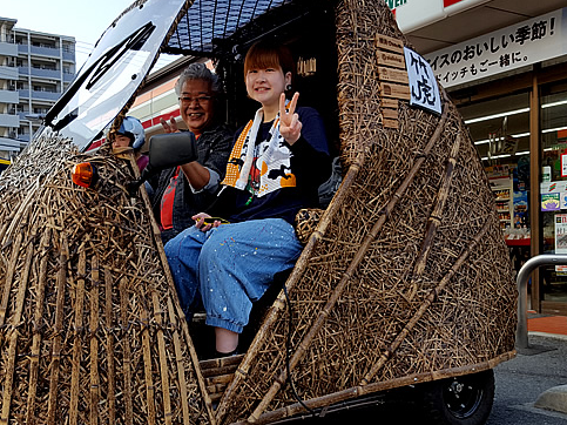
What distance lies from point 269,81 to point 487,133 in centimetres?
718

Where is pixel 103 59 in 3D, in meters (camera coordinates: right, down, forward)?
(-0.93, -0.79, 3.47)

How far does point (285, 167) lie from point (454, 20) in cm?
643

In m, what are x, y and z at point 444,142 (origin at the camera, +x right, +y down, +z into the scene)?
(0.93, -0.40, 3.94)

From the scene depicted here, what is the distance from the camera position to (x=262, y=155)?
11.7 feet

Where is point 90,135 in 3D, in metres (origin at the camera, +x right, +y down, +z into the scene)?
(-0.84, -0.34, 2.93)

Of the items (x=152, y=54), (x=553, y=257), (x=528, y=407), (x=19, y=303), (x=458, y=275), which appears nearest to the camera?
(x=19, y=303)

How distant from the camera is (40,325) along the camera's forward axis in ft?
8.10

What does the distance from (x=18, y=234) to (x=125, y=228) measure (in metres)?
0.42

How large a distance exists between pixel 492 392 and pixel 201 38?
2.95 meters

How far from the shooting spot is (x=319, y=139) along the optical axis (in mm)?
3460

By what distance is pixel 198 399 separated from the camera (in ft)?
9.12

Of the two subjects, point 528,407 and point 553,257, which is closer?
point 528,407

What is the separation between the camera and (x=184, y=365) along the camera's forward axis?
2754 mm

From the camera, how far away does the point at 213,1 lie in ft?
12.9

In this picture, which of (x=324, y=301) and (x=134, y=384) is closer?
(x=134, y=384)

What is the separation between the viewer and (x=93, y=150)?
9.34 ft

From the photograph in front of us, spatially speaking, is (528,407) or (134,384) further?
(528,407)

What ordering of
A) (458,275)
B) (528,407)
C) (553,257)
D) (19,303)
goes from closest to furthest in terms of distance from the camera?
(19,303), (458,275), (528,407), (553,257)

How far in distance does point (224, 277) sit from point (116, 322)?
0.60 m

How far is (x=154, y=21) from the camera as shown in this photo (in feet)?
10.5

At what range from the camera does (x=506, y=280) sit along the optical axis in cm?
413

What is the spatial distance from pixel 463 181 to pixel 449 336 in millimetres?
923
